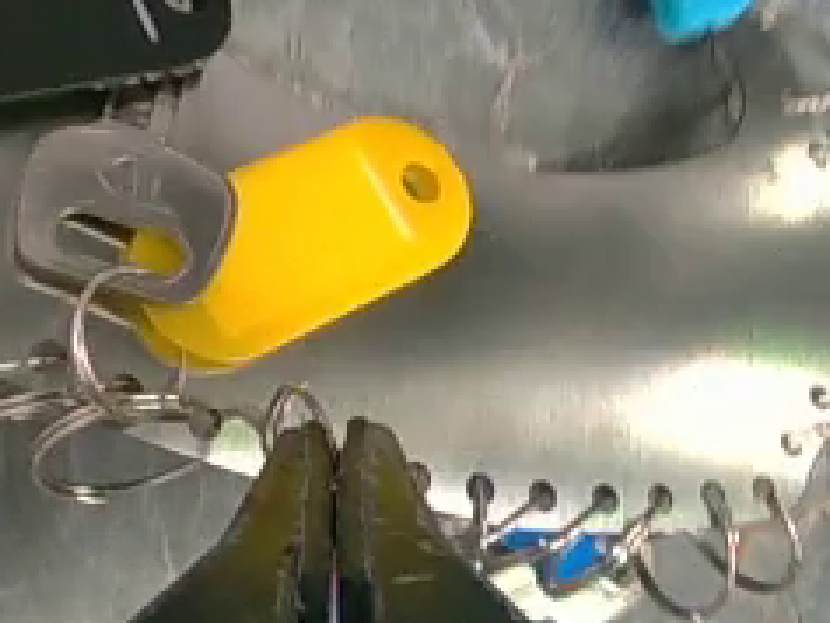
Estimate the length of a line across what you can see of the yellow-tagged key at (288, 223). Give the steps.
Actual span ≈ 2.1 cm
Opposite edges: (259, 163), (335, 321)
Apparent span = √((335 − 259)² + (321 − 163)²) = 175 px
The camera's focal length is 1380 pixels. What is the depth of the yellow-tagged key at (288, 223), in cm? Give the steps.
Depth = focal length × actual span / apparent span = 1380 × 2.1 / 175 = 16.6 cm
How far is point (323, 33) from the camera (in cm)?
20.7
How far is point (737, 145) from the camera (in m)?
0.23
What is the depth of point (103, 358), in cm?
16.6
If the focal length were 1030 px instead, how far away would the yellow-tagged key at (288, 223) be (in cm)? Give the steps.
Depth = focal length × actual span / apparent span = 1030 × 2.1 / 175 = 12.4 cm
